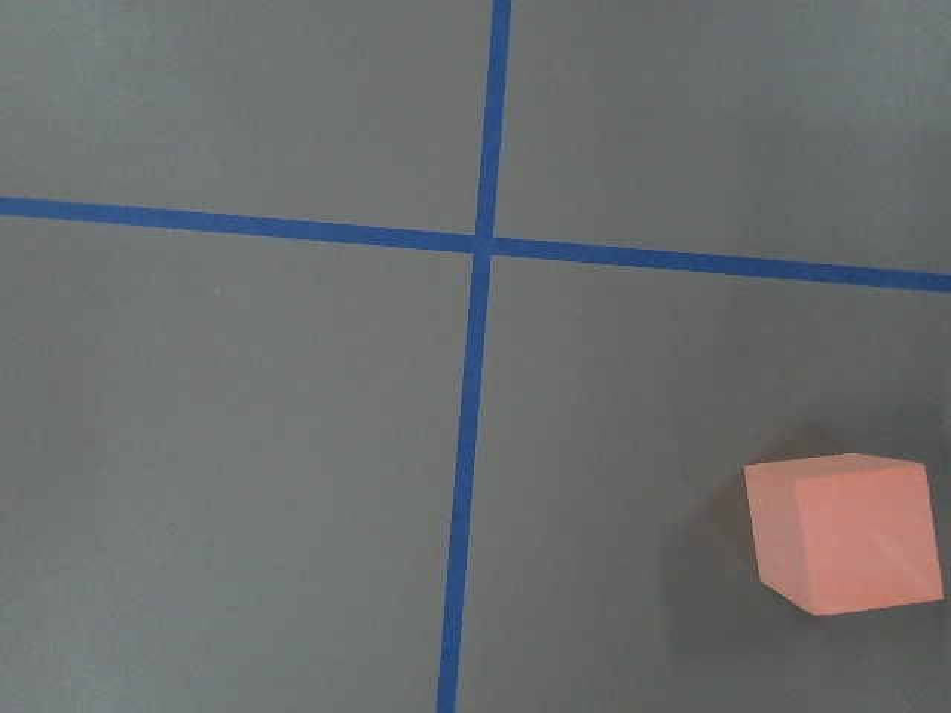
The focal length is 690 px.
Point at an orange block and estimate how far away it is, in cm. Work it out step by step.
Pixel: (844, 534)
Edges: (753, 545), (933, 521)
Span in the image = √((933 - 753)² + (545 - 521)²) = 182 px
Physical span ≈ 8.4 cm
Depth = focal length × physical span / span in the image = 690 × 8.4 / 182 = 31.8 cm
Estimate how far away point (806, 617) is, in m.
0.370
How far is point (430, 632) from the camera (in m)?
0.366
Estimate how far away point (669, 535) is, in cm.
36.9
